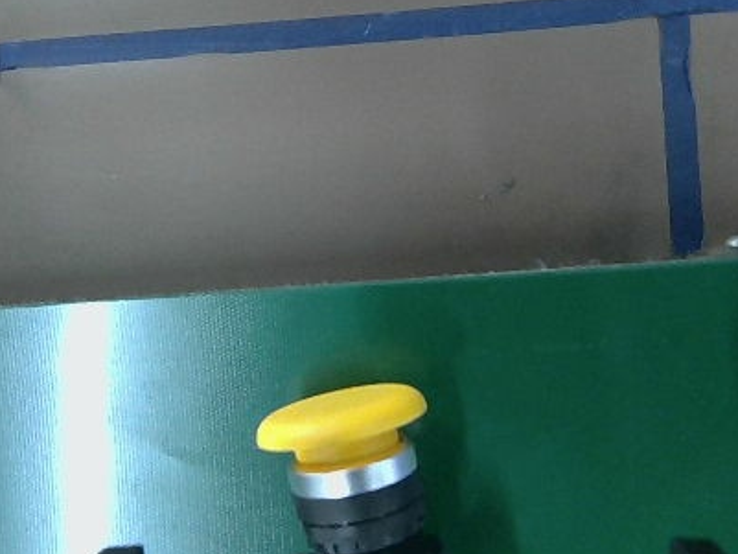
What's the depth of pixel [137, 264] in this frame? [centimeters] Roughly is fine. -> 29 centimeters.
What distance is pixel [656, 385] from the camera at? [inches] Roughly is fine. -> 8 inches.
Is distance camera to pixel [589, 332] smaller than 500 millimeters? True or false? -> True.
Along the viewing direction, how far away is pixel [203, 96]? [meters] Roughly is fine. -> 0.29 meters.
